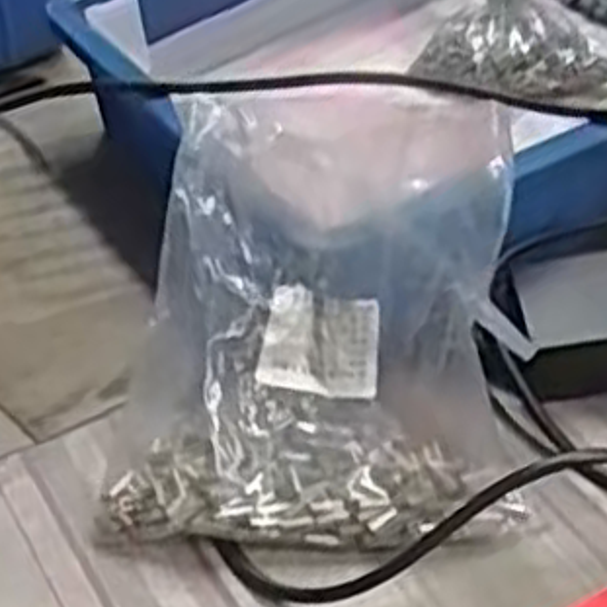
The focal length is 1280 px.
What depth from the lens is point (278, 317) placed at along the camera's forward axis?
1.620ft

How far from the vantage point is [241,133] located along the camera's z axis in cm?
51.1

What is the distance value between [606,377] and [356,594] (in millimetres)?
146

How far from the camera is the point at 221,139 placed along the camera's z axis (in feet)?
1.731

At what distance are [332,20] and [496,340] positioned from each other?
328mm

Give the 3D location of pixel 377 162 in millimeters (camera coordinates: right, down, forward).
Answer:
(28, -54, 495)

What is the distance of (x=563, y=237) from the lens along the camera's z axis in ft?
1.866

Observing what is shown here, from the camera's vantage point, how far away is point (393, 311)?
19.35 inches

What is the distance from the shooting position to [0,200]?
682 millimetres

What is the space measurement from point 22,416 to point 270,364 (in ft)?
0.407

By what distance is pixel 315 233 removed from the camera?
50.7 cm

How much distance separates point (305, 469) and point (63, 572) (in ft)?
0.327

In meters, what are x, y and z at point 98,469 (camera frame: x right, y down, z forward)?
(-0.082, 0.067, 0.515)

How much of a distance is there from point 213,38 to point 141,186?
0.137 metres

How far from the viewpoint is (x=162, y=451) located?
0.509 meters

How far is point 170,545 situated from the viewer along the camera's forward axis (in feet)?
1.598

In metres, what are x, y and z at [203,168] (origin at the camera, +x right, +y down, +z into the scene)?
(-0.040, -0.054, 0.524)
